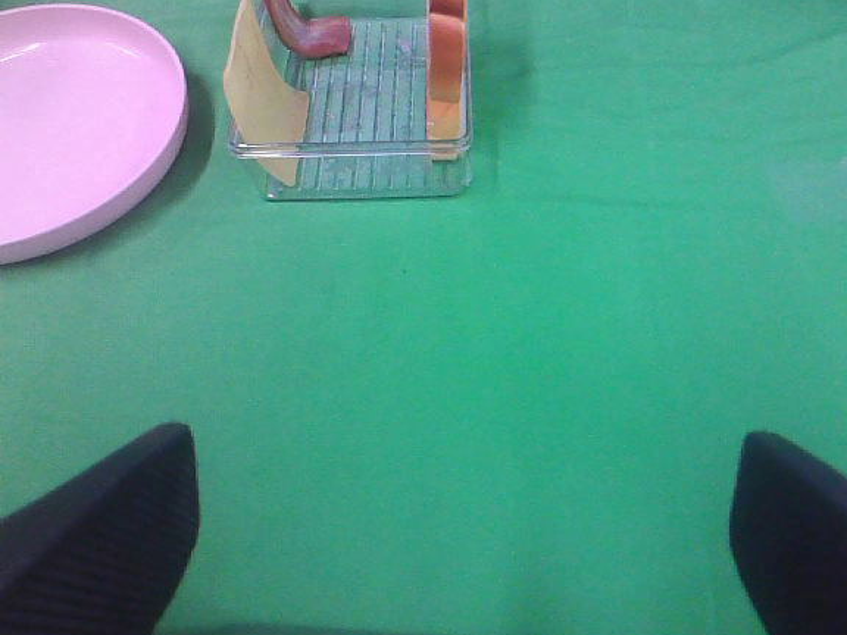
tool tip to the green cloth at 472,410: 233 millimetres
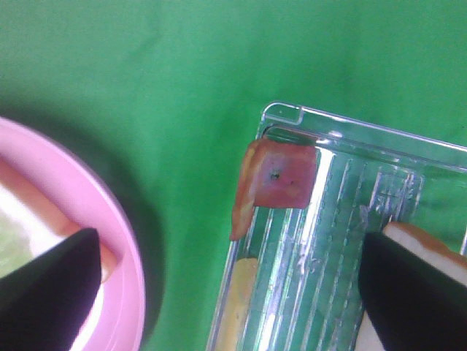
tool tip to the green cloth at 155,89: 127 millimetres
